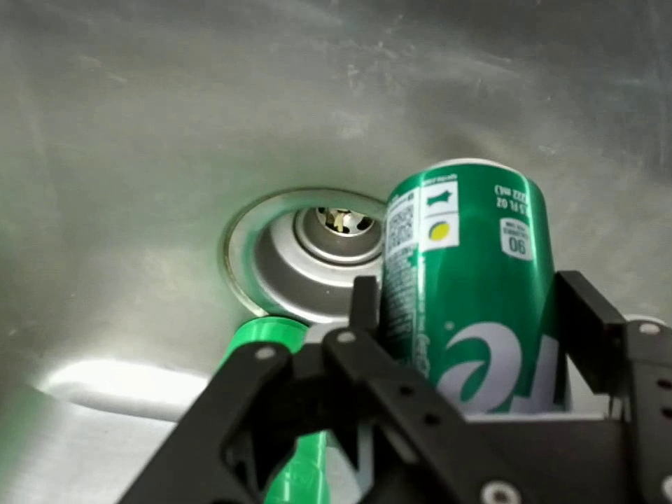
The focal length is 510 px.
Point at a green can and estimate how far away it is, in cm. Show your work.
Location: (476, 244)
Endpoints: (382, 297), (552, 281)
Span in the image = sqrt((552 - 382)^2 + (297 - 281)^2) = 171 px
Actual span ≈ 5.0 cm
Distance from the camera = focal length * actual span / span in the image = 510 * 5.0 / 171 = 14.9 cm
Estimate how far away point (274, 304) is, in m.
0.298
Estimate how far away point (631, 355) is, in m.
0.107
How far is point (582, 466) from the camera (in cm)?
8.4
